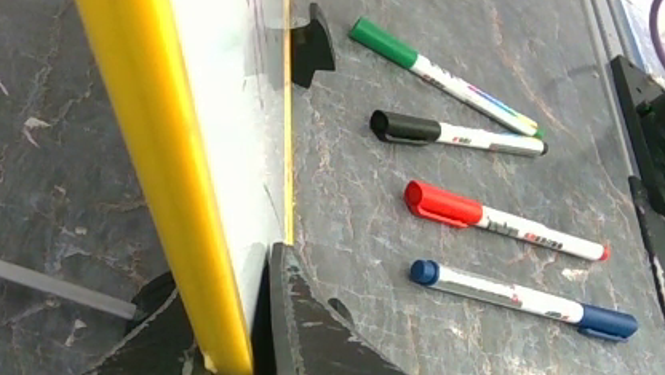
Work out how far point (483, 228) is from the camera's viewpoint.

about 0.348m

I'd like the distance from the camera to point (541, 142).

about 0.424m

As seen in the photo, which lies farther from the camera: point (523, 343) or point (550, 88)?

point (550, 88)

Tell which is farther away: point (614, 195) or point (451, 371).

point (614, 195)

What's the depth to point (497, 244)?

about 0.349m

dist point (541, 142) to point (614, 195)?

about 0.082m

